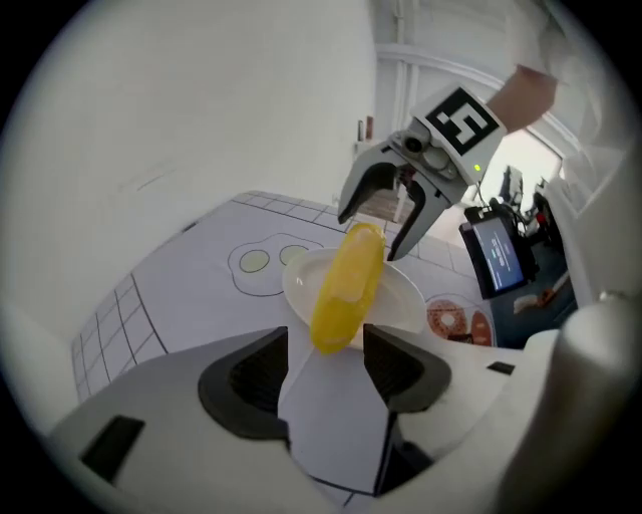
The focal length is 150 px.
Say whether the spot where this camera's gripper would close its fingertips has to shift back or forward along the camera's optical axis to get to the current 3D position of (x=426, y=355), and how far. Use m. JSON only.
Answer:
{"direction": "back", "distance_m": 0.062}

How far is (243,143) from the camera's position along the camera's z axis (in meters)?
0.319

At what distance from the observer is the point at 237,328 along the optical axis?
0.138m

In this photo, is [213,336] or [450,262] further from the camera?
[450,262]

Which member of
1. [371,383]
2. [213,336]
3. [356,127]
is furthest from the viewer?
[356,127]

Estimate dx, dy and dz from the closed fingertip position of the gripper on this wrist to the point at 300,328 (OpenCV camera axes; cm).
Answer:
(-3.0, 2.1, 3.4)

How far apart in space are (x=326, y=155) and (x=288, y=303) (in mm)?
845

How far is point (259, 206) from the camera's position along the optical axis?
0.319 metres

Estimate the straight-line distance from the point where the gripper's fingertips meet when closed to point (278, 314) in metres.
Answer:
0.072

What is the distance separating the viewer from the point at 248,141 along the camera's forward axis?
328 millimetres

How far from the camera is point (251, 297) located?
166 millimetres

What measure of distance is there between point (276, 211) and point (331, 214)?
0.116m

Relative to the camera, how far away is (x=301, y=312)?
14.6 cm

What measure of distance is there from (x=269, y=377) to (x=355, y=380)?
8.8 cm

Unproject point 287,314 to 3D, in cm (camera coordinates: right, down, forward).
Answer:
(-3.8, 6.4, 15.5)

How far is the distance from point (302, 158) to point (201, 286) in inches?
24.27

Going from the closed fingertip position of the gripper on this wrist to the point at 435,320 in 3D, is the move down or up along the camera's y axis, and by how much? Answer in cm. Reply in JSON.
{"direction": "down", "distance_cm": 2.4}

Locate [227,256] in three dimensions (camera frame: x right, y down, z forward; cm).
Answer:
(-14.6, 0.1, 20.9)

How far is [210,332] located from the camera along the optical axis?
0.426 ft

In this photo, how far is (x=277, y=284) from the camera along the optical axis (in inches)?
7.15

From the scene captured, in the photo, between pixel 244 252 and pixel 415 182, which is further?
pixel 244 252

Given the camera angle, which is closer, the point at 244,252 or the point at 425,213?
the point at 425,213

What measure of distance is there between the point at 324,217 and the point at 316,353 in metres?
0.236

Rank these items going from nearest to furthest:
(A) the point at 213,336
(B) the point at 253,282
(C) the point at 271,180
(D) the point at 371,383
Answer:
(D) the point at 371,383 → (A) the point at 213,336 → (B) the point at 253,282 → (C) the point at 271,180

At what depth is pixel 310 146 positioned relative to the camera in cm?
59.1

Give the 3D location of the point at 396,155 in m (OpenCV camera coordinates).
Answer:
(0.084, -0.115, 0.144)

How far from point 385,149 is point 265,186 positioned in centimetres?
41.4
